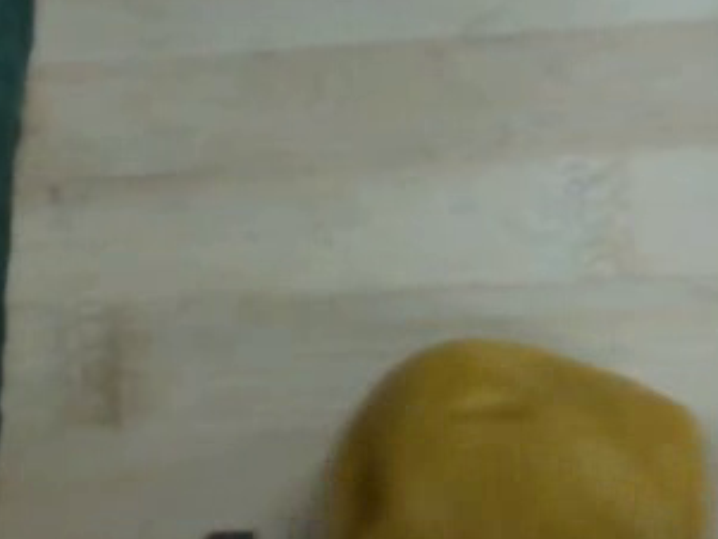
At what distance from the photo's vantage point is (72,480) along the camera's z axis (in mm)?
246

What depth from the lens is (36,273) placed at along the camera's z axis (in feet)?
0.848

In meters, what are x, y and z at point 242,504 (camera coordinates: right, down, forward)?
(-0.020, 0.040, 0.242)

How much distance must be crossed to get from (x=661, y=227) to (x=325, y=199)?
0.059m

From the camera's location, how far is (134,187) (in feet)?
0.862

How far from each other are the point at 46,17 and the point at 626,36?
108mm

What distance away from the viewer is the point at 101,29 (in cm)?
27.4

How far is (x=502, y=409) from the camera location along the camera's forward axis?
7.89 inches

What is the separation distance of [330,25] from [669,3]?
0.201ft

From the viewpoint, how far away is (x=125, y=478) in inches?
9.65

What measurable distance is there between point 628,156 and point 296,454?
0.258 ft

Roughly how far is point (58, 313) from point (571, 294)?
90 millimetres

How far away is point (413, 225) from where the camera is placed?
0.842 ft

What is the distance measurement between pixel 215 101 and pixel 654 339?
9.0 cm

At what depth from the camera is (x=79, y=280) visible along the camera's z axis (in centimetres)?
25.7

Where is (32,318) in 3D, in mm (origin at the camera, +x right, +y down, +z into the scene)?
(-58, 9, 256)

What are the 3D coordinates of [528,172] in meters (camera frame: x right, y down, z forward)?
(0.030, -0.017, 0.258)

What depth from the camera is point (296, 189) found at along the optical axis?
0.260m
